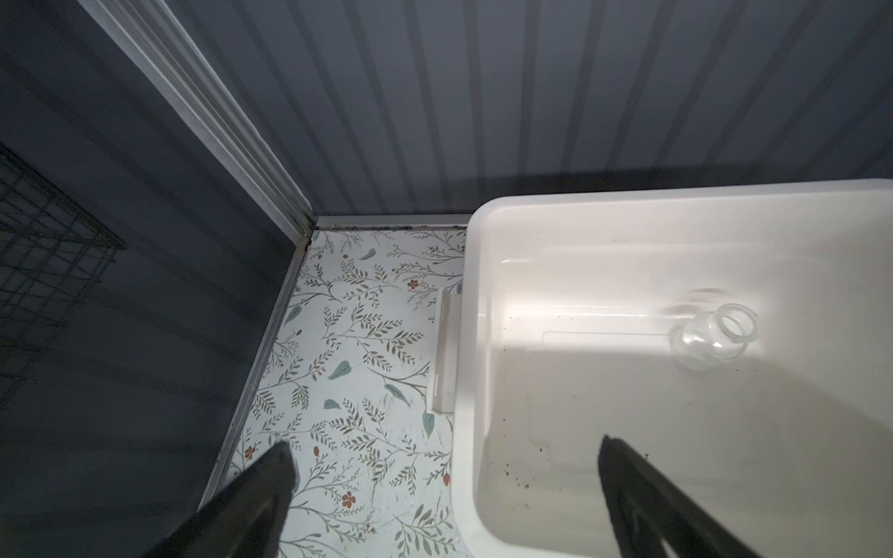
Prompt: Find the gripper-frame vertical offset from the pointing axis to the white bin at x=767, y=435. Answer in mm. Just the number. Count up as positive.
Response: -171

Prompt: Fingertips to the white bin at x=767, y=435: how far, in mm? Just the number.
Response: 380

